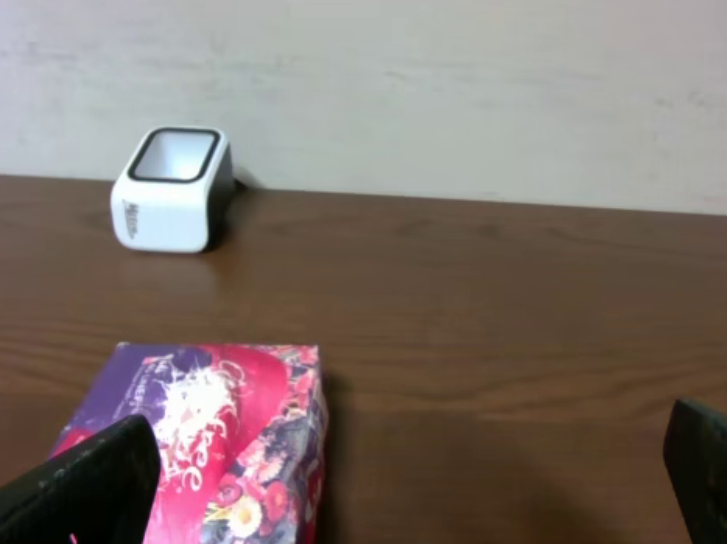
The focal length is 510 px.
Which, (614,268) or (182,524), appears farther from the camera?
(614,268)

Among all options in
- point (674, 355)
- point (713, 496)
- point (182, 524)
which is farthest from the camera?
point (674, 355)

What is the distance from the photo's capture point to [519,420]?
0.314 meters

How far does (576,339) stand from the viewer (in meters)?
0.382

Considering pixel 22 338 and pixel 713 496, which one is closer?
pixel 713 496

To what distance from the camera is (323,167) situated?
585mm

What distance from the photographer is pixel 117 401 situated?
247mm

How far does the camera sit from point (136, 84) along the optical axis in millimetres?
553

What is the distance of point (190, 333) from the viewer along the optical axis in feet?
1.261

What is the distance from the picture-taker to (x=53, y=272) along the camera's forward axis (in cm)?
45.2

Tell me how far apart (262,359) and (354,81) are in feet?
1.182

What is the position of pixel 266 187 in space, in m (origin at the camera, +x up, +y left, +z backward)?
(0.100, 0.113, -0.606)

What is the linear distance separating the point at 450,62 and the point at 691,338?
13.51 inches

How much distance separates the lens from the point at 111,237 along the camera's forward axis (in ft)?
1.669

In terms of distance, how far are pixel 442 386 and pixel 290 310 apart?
0.141 m

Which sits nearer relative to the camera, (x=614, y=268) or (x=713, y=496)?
(x=713, y=496)

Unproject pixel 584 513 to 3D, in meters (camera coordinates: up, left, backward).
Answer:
(-0.129, -0.118, -0.259)

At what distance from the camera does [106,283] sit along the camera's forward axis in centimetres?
43.9

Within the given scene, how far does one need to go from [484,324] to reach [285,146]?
0.314 metres

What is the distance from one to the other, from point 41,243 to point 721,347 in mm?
600

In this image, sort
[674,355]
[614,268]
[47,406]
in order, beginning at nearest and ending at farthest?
1. [47,406]
2. [674,355]
3. [614,268]

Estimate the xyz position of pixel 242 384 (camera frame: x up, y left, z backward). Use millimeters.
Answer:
(-55, 59, -252)

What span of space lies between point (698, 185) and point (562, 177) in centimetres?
15.9
